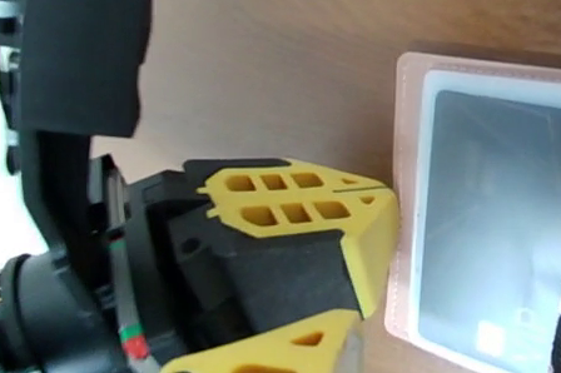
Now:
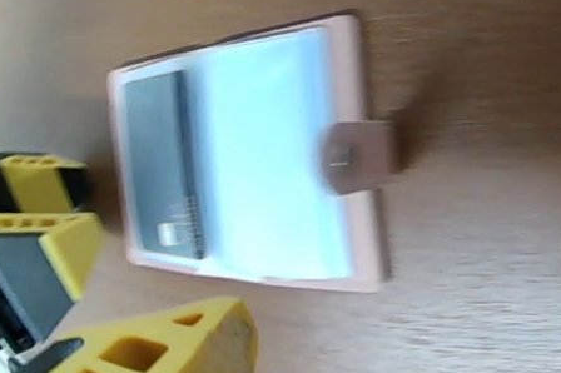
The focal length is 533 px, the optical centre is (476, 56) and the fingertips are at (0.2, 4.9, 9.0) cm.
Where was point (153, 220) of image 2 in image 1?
[458, 310]
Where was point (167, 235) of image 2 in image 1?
[489, 339]
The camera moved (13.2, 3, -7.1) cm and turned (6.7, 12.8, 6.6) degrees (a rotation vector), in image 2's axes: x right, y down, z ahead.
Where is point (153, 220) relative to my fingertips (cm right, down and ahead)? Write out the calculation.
Same point in image 1: (458, 310)
Lens distortion: too large to triangulate
Depth by eye ~ 21.7 cm
Right of the camera ~ -16.2 cm
Down from the camera ~ 8.2 cm
Offset = (right, down, depth) - fingertips = (-16.2, 8.2, 21.7) - (0.2, 4.9, 9.0) = (-16.4, 3.3, 12.7) cm
Between the fingers? no
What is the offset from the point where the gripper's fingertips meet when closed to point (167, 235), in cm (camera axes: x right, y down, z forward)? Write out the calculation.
Same point in image 1: (489, 339)
Lens distortion: too large to triangulate
Depth by eye ~ 21.3 cm
Right of the camera ~ -15.1 cm
Down from the camera ~ 8.7 cm
Offset = (right, down, depth) - fingertips = (-15.1, 8.7, 21.3) - (0.2, 4.9, 9.0) = (-15.3, 3.8, 12.3) cm
Between the fingers? no
